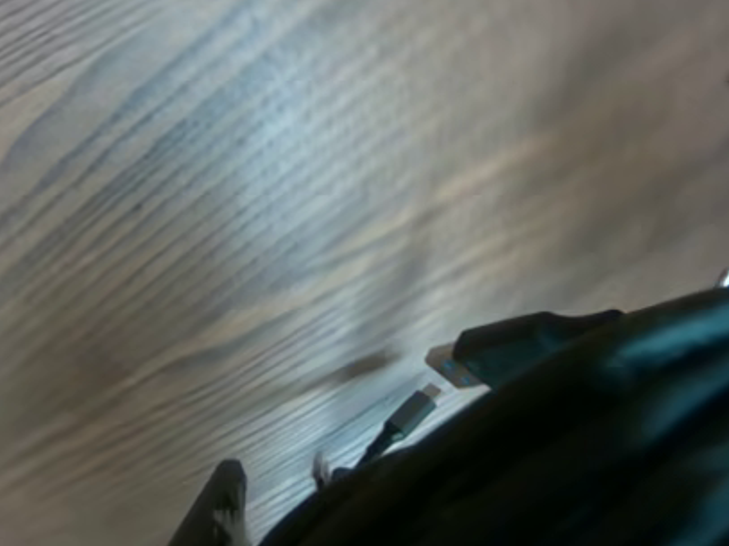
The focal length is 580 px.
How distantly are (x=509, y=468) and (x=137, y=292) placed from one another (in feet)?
0.676

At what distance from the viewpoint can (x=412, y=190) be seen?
0.269 metres

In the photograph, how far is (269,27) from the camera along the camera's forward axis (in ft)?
0.805

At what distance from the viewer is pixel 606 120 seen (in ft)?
0.952

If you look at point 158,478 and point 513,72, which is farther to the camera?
point 513,72

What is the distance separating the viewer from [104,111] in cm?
23.2

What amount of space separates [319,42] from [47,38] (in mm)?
112

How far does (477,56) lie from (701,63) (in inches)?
4.50

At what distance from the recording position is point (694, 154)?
304mm

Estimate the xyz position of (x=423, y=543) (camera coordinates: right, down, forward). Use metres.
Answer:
(0.007, 0.032, 0.068)

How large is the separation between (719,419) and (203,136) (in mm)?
213

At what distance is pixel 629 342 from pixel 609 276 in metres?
0.235

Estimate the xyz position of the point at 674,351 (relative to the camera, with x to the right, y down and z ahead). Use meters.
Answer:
(0.041, 0.011, 0.082)

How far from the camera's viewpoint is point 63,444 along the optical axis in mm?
241

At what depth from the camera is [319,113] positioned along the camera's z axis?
255 millimetres

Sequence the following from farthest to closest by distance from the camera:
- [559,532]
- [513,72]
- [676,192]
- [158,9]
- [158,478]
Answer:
[676,192] > [513,72] > [158,478] > [158,9] > [559,532]

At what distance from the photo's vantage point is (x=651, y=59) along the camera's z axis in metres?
0.293

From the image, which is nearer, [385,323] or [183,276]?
[183,276]

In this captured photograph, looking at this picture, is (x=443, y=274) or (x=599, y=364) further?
(x=443, y=274)

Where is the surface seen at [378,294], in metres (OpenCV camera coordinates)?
(0.006, 0.010, 0.271)

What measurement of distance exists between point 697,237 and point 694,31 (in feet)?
0.323

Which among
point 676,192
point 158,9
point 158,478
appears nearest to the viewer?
point 158,9

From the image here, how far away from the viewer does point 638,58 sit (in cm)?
29.1
